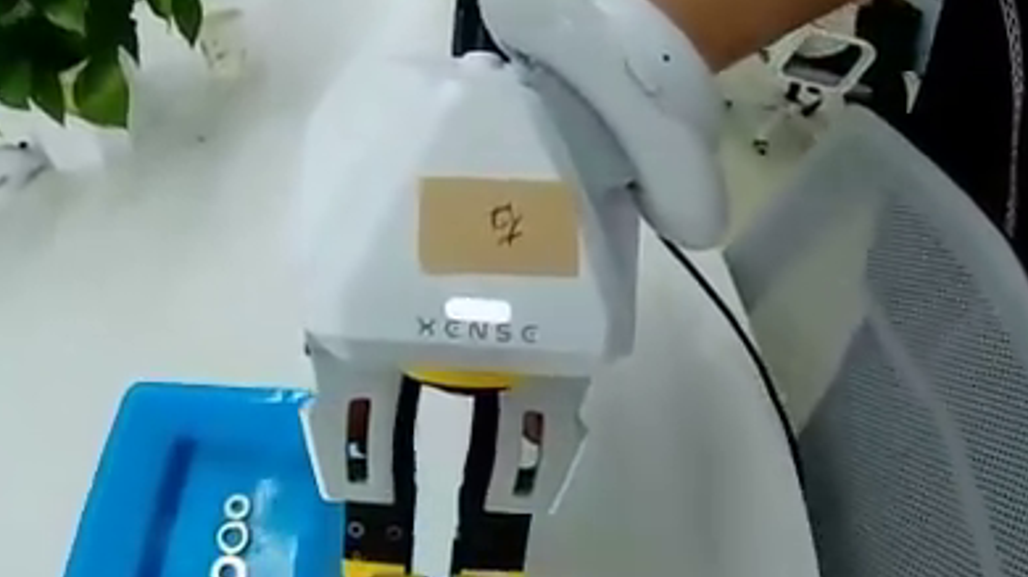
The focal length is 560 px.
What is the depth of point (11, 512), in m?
0.266
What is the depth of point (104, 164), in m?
0.522
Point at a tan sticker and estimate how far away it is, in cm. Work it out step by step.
Location: (481, 225)
Edges: (421, 224), (577, 229)
Apparent size = sqrt((577 - 421)**2 + (229 - 224)**2) = 156 px
Actual size ~ 2.5 cm
Depth = focal length * actual size / apparent size = 560 * 2.5 / 156 = 9.0 cm
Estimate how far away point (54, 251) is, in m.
0.430
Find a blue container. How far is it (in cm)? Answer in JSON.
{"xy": [188, 449], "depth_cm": 29.4}
